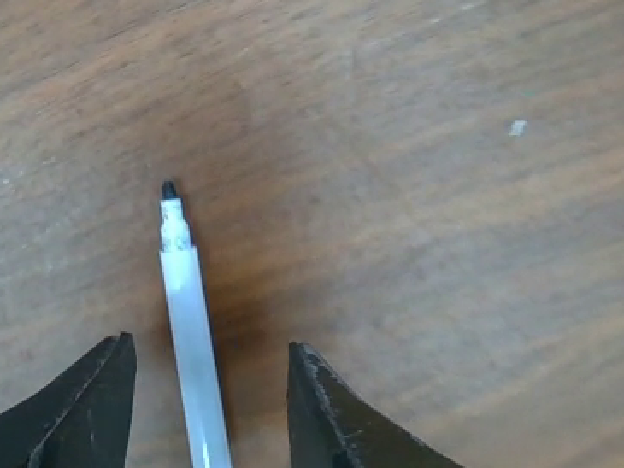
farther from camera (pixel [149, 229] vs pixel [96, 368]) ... Pixel [149, 229].
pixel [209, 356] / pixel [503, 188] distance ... 85 mm.
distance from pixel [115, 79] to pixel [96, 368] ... 75 mm.
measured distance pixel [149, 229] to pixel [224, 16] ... 55 mm.
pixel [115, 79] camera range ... 158 mm.
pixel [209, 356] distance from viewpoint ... 167 mm.
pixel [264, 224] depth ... 167 mm.
